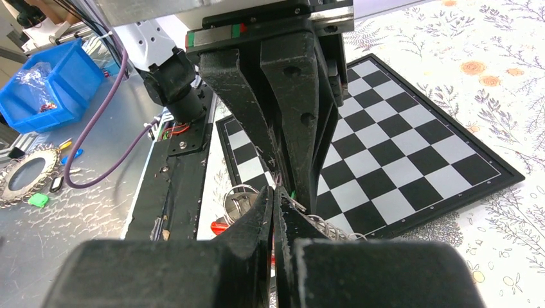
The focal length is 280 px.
Prompt: Determine whether the chessboard seen at (398, 160) or the blue bin seen at (38, 83) is closer to the camera.
Response: the chessboard

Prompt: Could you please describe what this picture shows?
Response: A black robotic gripper or hand is seen close up above a table with a black-and-white checkered board on a patterned cloth, while a blue bin, cables and other workshop items sit on a metallic-looking surface to the left.

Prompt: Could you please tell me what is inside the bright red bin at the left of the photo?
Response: The bin at the left is actually blue rather than red, and it seems to hold some clear plastic and a few small items.

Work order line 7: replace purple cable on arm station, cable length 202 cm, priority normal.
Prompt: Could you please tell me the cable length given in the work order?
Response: The work order gives a cable length of 202 cm.

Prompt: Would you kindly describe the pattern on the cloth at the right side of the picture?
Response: The pale cloth has a printed pattern of thin grey plant sprigs with a few orange flower-like spots.

